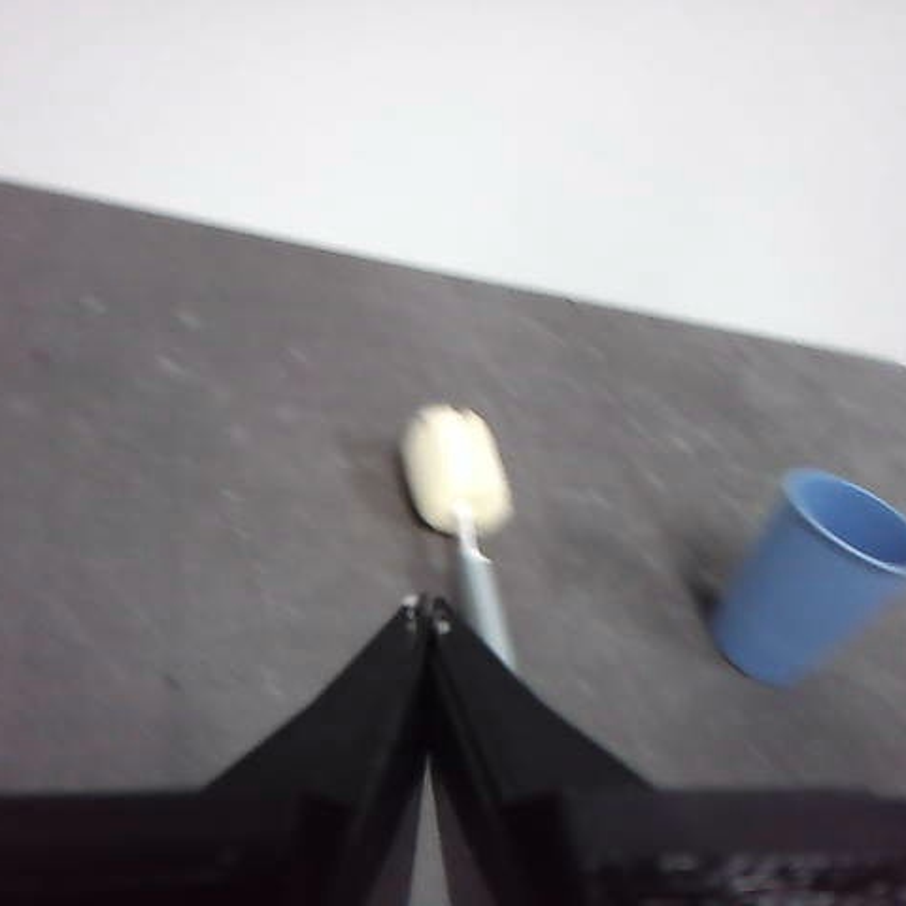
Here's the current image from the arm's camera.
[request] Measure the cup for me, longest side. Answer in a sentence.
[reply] The actual length of the cup is close to 12.1 cm.
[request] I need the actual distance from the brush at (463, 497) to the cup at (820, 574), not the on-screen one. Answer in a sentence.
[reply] Measured in 3D, the distance from the brush to the cup is 18.9 cm.
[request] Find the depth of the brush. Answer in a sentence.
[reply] Seen from the camera, the brush lies at a depth of 48.3 cm.
